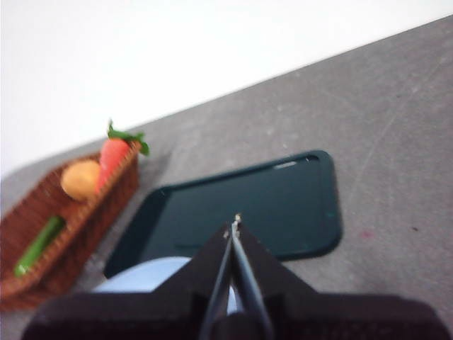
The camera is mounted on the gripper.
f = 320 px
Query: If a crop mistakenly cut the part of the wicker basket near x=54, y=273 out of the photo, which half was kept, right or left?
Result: right
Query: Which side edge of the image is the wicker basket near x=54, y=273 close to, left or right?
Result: left
